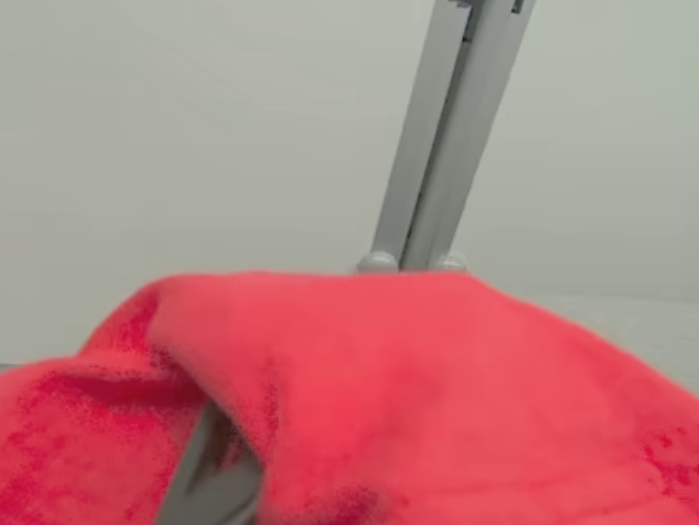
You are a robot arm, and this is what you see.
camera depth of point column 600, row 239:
0.831 metres
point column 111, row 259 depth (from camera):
0.732 metres
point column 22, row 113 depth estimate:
0.650 metres
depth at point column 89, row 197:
0.699 metres
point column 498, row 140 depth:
0.756 metres
